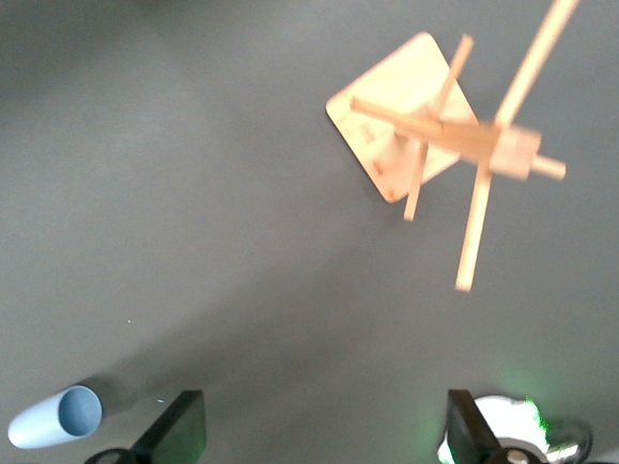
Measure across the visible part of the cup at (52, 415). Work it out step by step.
Real size ≈ 7.3 cm
Opposite edges: (45, 400), (66, 442)
Apparent size = √((66 - 45)² + (442 - 400)²) = 47 px
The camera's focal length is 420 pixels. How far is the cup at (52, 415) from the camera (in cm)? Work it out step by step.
Distance from the camera = focal length · real size / apparent size = 420 · 7.3 / 47 = 65.2 cm
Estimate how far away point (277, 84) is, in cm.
53.3
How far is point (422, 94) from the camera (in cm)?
53.7
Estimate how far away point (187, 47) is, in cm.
51.2
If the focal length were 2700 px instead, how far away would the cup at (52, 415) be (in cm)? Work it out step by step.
Distance from the camera = focal length · real size / apparent size = 2700 · 7.3 / 47 = 419.4 cm
